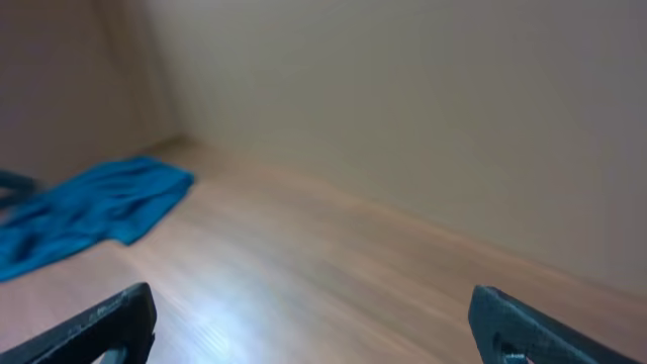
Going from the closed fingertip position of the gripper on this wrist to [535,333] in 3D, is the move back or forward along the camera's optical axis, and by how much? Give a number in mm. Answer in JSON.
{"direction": "back", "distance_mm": 25}

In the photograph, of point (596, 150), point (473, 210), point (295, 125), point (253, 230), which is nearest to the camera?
point (596, 150)

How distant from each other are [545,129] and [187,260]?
56.7 centimetres

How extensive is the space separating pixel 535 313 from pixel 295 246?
1.665 ft

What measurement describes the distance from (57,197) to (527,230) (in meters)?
0.94

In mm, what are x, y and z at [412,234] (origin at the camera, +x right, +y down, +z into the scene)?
(161, 93, 572)

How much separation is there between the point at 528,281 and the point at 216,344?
44.0cm

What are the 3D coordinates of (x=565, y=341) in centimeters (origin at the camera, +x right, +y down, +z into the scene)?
(4.7, 3.1, 6.3)

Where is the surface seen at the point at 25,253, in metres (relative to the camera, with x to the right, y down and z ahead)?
(-0.529, 0.130, 0.583)

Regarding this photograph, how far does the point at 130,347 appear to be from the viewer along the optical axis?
82 millimetres

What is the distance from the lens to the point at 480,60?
425mm

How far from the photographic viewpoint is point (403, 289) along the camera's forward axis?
473 mm

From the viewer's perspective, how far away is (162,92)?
981 mm

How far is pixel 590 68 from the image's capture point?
1.183ft

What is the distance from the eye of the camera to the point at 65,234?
62.2cm

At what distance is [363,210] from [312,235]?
0.383 feet

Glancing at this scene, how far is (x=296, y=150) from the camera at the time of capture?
73.6 centimetres

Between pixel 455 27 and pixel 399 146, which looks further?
pixel 399 146

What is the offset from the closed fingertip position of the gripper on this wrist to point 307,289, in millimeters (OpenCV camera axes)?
(-19, 126, 389)

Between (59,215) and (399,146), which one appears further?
(59,215)

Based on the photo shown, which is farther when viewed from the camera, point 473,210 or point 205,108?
point 205,108

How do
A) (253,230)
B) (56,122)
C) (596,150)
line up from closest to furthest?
(596,150), (253,230), (56,122)

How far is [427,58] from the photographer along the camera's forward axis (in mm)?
466

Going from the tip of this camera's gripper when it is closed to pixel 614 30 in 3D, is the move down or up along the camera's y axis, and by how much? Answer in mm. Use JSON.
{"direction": "up", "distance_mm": 190}

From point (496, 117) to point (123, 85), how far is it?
0.92 m

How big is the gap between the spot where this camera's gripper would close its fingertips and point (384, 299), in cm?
39.8

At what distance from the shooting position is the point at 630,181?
1.267 ft
